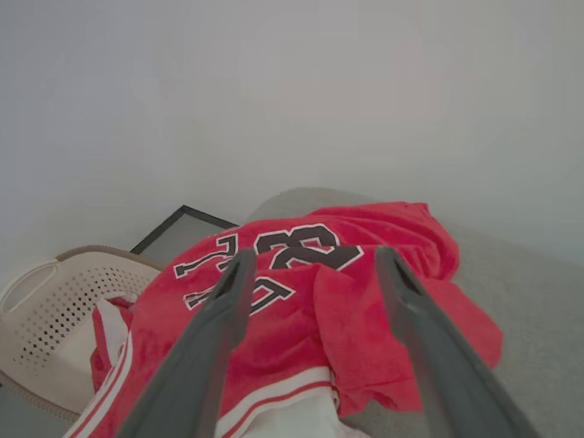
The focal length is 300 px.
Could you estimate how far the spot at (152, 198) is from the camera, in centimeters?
70.4 cm
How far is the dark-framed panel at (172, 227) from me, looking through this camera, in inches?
31.9 in
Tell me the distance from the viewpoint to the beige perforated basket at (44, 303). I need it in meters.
0.535 m
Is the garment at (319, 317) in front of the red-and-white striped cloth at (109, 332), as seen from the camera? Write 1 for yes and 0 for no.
1
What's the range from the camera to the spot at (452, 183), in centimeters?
42.7 cm
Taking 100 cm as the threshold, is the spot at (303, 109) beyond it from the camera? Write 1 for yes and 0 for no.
0
